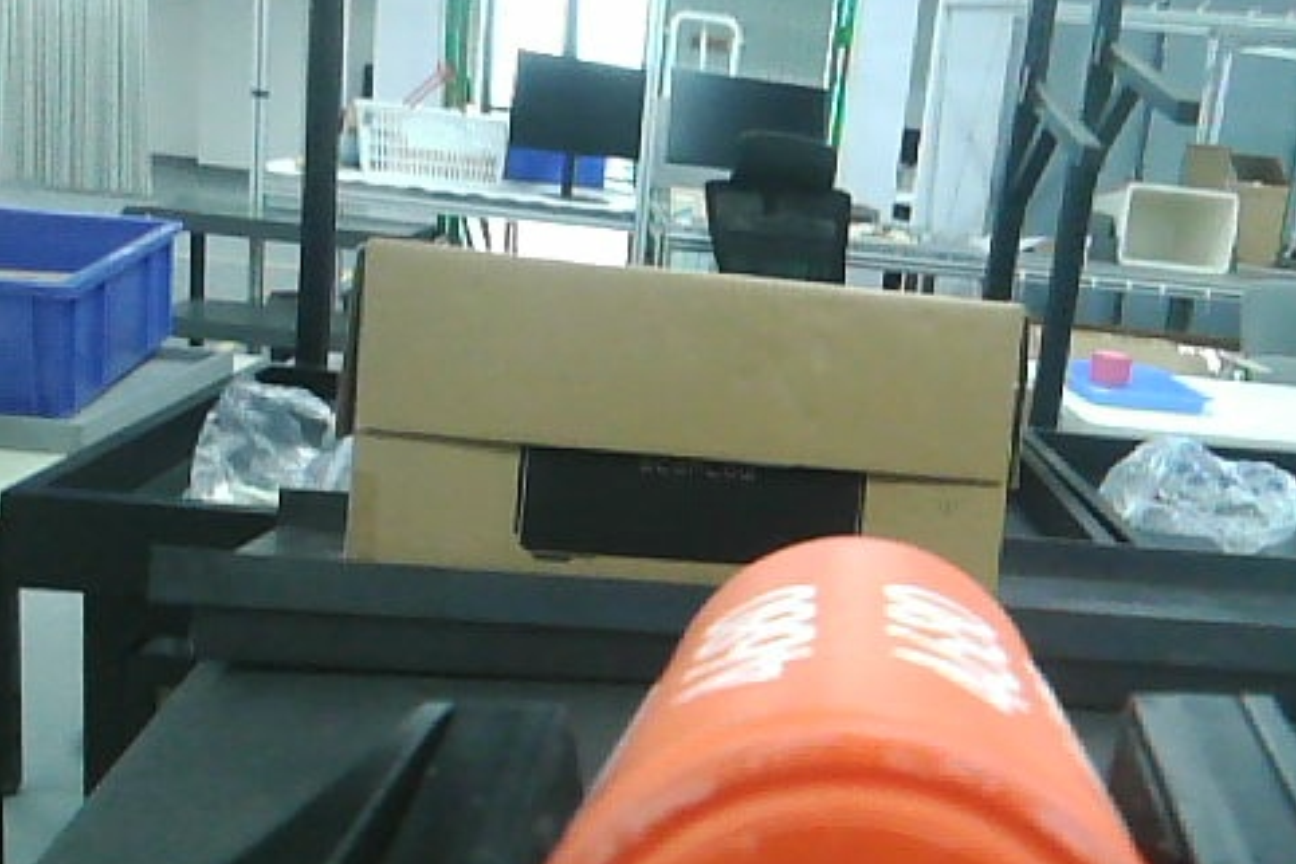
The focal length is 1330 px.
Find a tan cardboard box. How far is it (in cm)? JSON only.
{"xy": [575, 419], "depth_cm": 89.8}
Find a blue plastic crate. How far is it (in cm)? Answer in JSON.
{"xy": [81, 280], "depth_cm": 134.7}
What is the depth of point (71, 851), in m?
0.68
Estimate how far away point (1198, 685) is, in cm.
97.5
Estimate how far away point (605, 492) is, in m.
0.91
